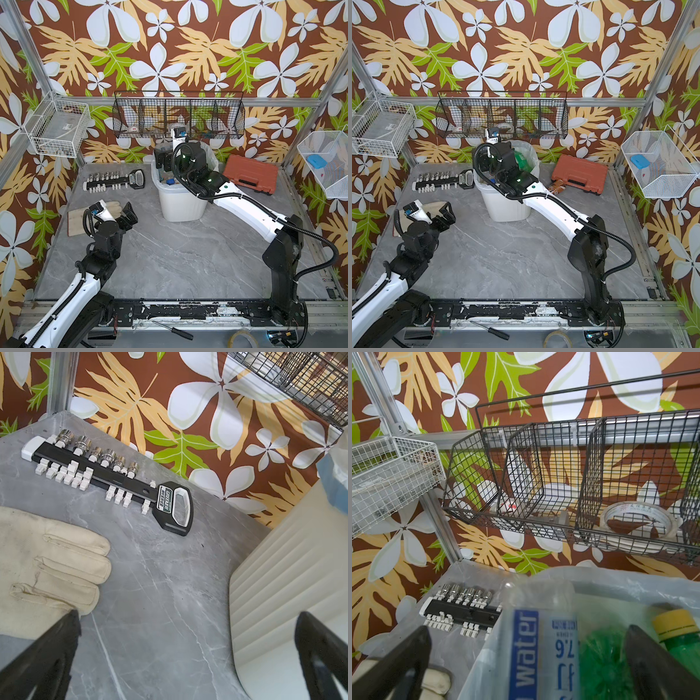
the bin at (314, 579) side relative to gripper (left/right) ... right
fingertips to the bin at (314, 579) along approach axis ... 0.10 m
